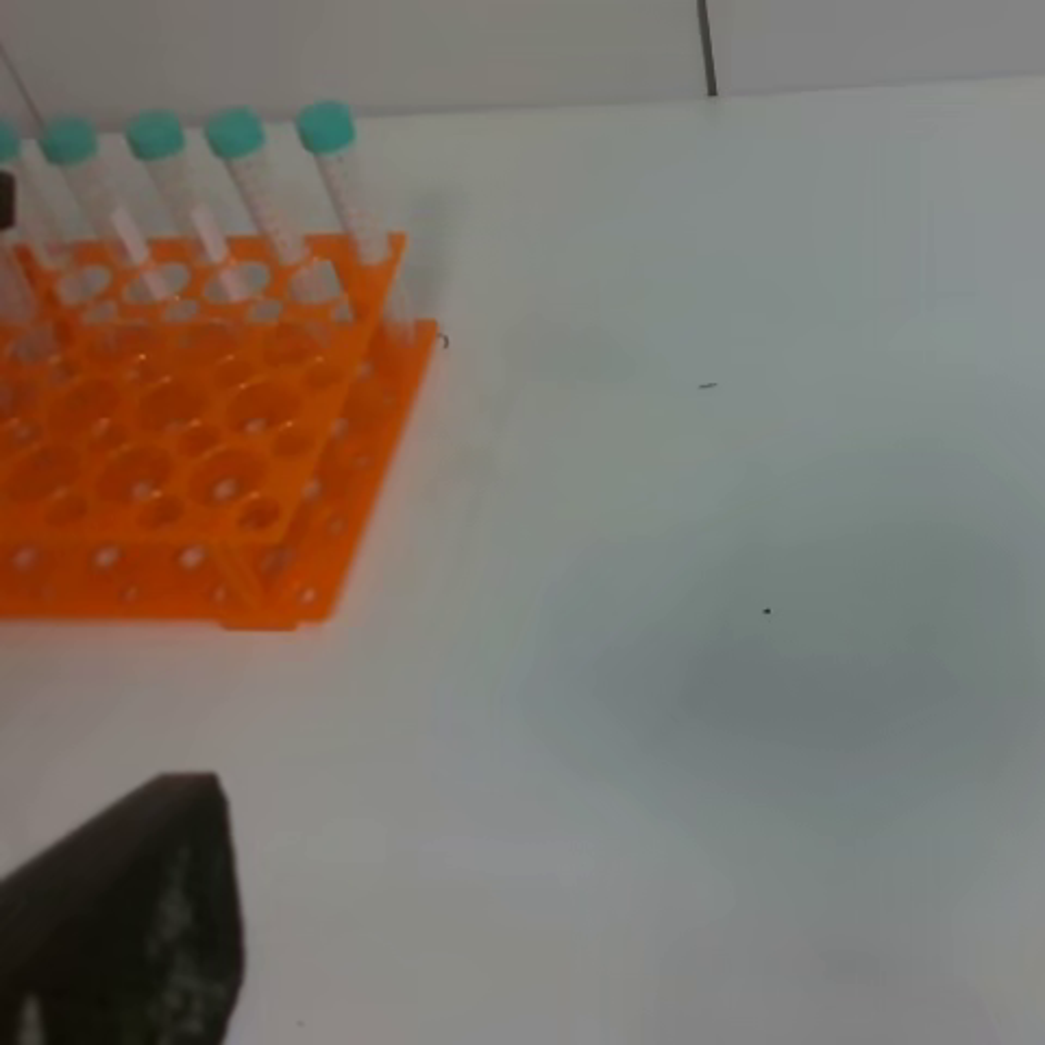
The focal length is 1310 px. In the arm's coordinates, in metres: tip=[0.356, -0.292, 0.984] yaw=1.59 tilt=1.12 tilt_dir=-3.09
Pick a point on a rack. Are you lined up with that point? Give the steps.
Rack: pixel (197, 469)
Going straight down, the gripper lands: below the image
Gap right in the image ≈ -0.195 m
Gap up in the image ≈ 0.273 m
Image right, in the arm's axes = (cos(yaw), sin(yaw)) = (cos(1.59), sin(1.59)) = (-0.019, 1.000)
Image up, in the arm's axes = (-sin(yaw), cos(yaw)) = (-1.000, -0.019)
Move = gap right × image right + gap up × image up = -0.195 × (-0.019, 1.000) + 0.273 × (-1.000, -0.019) = (-0.269, -0.200) m
Goal = tip + move = (0.356, -0.292) + (-0.269, -0.200) = (0.087, -0.492) m
Length of the move = √((-0.269)² + (-0.200)²) = 0.335 m
Lined up (within 0.02 m)? 0.335 ≥ 0.02, so no
